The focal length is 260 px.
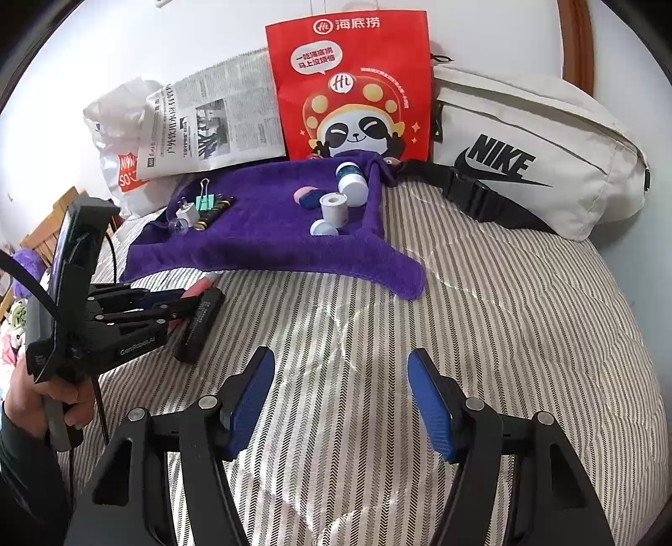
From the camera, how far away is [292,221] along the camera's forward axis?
0.304 metres

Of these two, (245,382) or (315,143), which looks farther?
(315,143)

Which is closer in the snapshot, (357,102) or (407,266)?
(407,266)

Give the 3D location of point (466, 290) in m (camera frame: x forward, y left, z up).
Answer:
(0.210, -0.111, -0.004)

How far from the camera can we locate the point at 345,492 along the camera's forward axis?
0.379ft

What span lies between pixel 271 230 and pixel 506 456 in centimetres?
31.5

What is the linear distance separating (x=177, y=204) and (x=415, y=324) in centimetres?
39.8

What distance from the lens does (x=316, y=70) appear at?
0.271 meters

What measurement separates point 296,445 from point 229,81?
0.471 meters

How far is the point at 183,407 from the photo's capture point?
15.7 cm

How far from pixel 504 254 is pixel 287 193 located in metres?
0.296

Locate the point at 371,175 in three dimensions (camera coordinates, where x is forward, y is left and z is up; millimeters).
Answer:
(310, -38, 142)

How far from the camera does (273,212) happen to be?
32.5 cm

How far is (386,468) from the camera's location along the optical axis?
0.406ft

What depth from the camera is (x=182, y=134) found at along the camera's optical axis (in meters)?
0.332

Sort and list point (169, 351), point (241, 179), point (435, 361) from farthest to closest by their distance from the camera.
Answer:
1. point (241, 179)
2. point (169, 351)
3. point (435, 361)

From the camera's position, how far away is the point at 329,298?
0.218m
